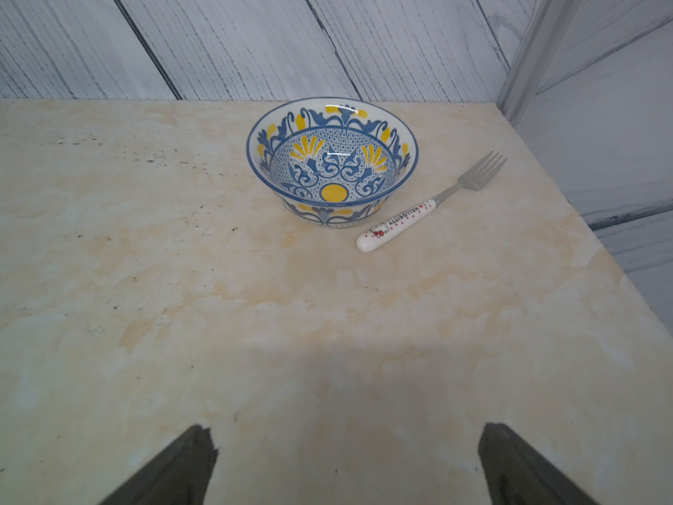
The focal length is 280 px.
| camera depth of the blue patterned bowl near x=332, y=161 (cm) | 24.0 |
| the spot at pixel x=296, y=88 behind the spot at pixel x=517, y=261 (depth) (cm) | 14.2 |
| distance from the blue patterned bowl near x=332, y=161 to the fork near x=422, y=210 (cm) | 8.4 |
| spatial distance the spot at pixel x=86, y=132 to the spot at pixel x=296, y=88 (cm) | 21.8 |
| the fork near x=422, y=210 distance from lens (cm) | 22.5 |
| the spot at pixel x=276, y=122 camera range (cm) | 21.7 |
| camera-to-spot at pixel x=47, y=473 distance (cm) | 13.2 |
